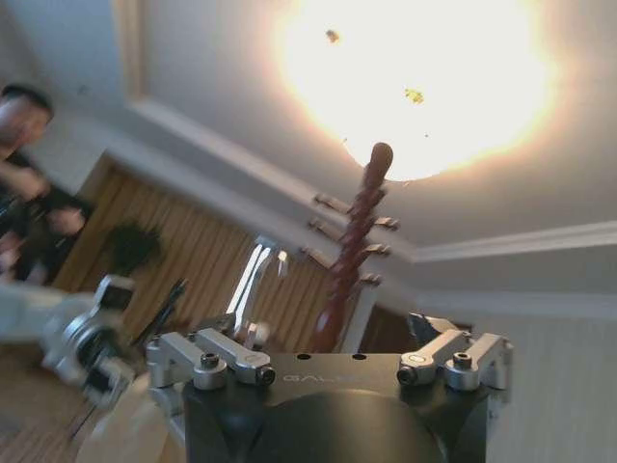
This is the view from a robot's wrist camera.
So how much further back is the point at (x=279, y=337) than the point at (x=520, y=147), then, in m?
Looks like 2.78 m.
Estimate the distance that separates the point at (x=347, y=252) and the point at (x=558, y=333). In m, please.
Around 3.40 m, point to point.
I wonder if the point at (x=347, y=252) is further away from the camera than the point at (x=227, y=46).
No.
